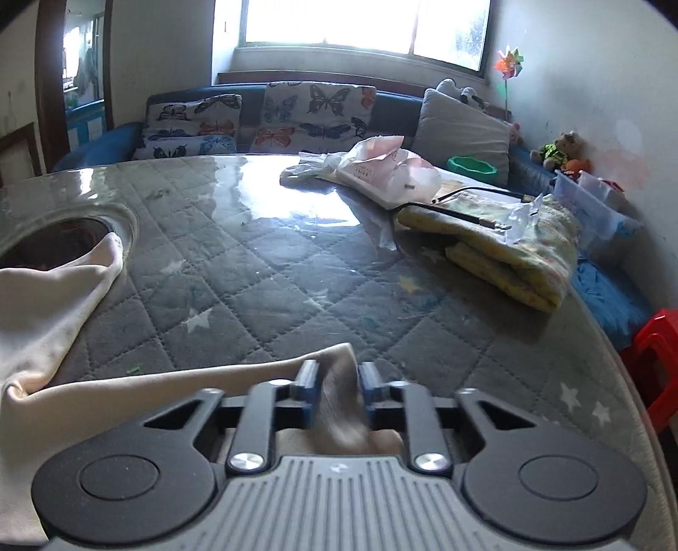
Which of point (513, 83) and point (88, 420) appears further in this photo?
point (513, 83)

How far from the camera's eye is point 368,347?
0.665ft

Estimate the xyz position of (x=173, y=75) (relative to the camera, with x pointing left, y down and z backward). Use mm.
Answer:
(1064, -1401, -1454)

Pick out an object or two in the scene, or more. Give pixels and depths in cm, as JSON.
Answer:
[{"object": "folded yellow blanket", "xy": [509, 246], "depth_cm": 24.6}, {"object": "pink plastic bag", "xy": [390, 170], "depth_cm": 33.6}]

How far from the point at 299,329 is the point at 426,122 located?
1757mm

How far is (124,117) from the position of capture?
1555 millimetres

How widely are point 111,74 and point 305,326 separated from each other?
2.443 meters

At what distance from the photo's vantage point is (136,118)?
157.8 cm

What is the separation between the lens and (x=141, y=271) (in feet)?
0.778

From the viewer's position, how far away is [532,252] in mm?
250

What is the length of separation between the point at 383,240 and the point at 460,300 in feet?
0.329

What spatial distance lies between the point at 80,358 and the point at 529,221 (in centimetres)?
42.6

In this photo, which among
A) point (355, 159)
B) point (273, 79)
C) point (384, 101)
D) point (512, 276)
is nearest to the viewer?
point (512, 276)

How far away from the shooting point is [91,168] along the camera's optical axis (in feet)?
1.499

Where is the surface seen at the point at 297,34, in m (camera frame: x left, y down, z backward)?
(0.340, -2.108, -1.904)

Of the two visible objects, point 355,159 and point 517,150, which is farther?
point 517,150

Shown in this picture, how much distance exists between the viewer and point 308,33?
1.906 m

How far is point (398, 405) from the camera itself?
92mm
